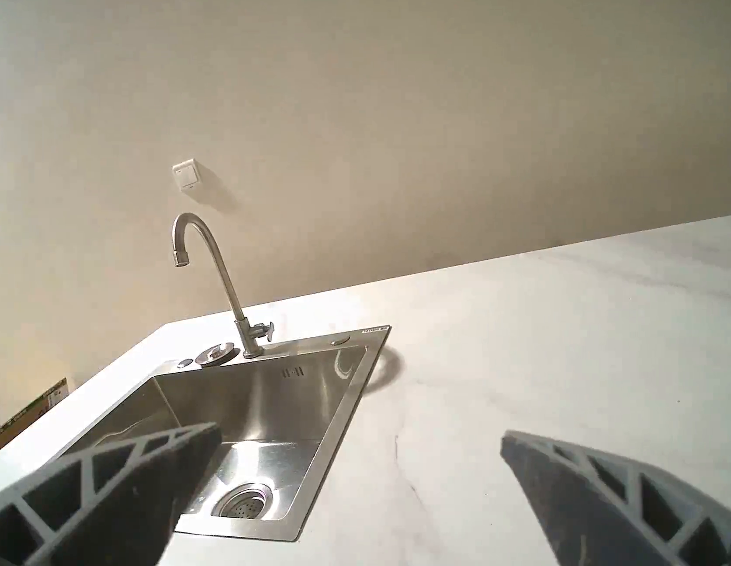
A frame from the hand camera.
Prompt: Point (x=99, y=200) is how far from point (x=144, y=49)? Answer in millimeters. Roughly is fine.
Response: 521

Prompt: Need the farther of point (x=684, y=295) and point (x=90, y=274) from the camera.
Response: point (x=90, y=274)

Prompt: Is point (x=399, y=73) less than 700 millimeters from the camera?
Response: No

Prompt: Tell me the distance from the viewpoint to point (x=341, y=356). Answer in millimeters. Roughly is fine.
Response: 693

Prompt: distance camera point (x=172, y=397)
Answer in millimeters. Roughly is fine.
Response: 860

